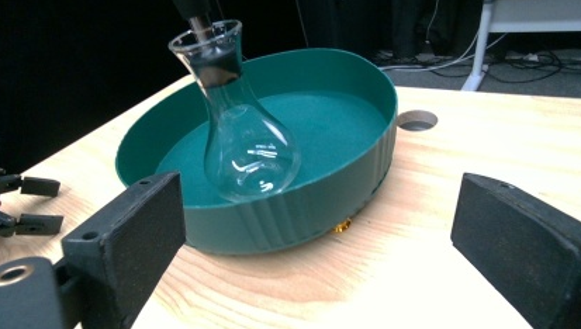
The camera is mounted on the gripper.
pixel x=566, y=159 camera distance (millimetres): 284
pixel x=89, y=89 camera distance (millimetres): 1064
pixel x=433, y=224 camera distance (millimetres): 261
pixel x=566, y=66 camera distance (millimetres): 1540
